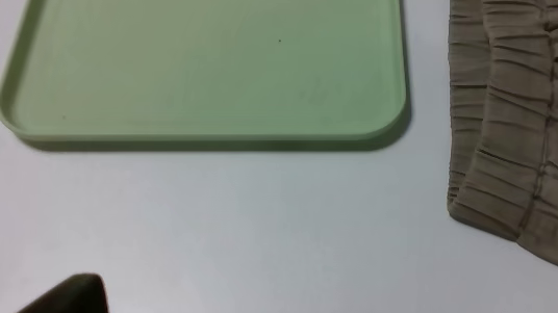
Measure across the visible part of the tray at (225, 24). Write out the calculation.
Actual size ≈ 24.6 cm
Edges: (23, 25), (400, 25)
Apparent size = 400 - 23 = 377 px
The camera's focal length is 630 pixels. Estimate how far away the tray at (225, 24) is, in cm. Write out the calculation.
Depth = focal length × actual size / apparent size = 630 × 24.6 / 377 = 41.1 cm
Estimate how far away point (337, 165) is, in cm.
37.2
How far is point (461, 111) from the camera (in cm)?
39.3
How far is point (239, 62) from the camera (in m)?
0.40
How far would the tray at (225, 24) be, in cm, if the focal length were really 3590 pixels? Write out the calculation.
Depth = focal length × actual size / apparent size = 3590 × 24.6 / 377 = 234.3 cm
